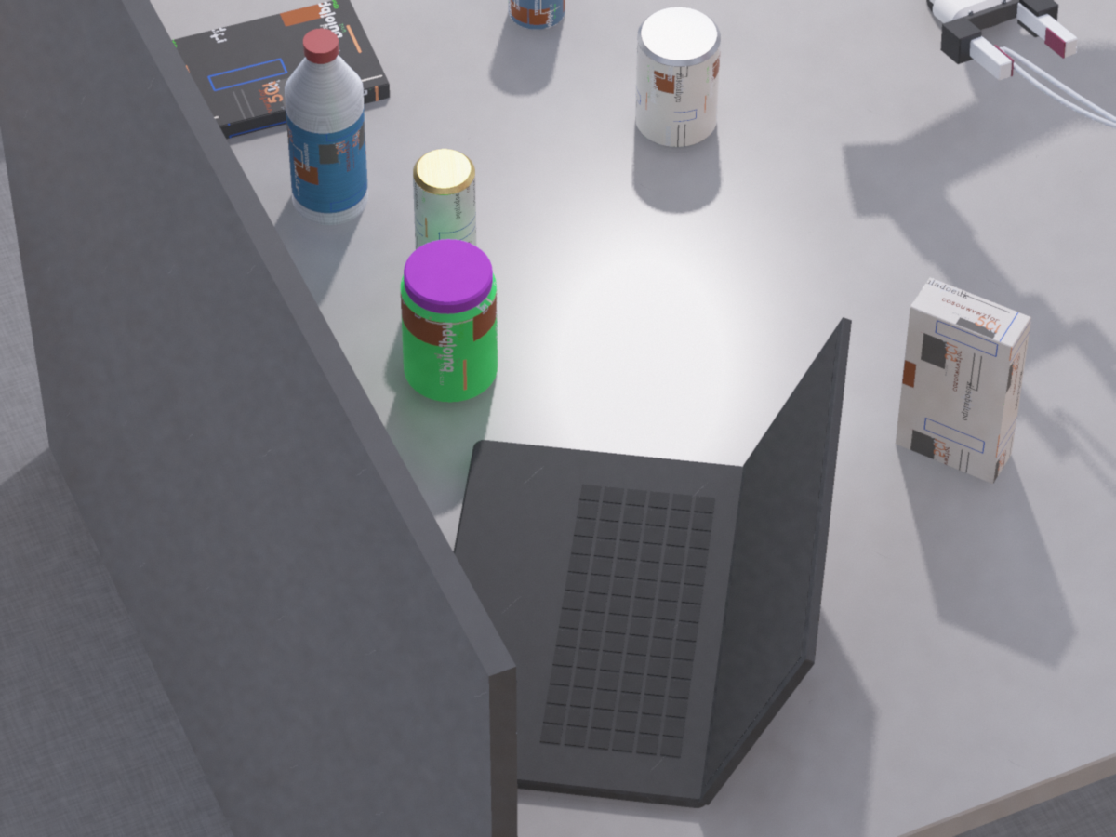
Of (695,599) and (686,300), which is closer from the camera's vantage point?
(695,599)

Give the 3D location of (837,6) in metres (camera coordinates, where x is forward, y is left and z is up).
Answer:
(3.587, -0.260, 0.382)

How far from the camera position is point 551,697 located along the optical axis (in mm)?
3059

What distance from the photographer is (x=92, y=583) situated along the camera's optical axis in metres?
3.98

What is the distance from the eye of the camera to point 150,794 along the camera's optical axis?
380.6cm

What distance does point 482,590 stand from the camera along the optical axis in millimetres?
3129

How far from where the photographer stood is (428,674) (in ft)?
9.00

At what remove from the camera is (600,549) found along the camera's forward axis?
315.6cm

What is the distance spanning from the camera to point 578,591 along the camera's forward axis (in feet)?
10.26

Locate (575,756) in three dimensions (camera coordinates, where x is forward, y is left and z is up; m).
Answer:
(3.023, -0.013, -0.265)

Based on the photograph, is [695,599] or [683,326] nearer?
[695,599]

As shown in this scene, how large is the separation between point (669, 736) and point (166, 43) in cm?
66.7

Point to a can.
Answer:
(677,77)

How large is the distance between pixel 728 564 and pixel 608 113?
1.757 feet

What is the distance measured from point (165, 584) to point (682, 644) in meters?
0.75

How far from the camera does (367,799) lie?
3092 millimetres

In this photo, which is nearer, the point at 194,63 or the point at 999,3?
the point at 999,3

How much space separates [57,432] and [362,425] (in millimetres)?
1350
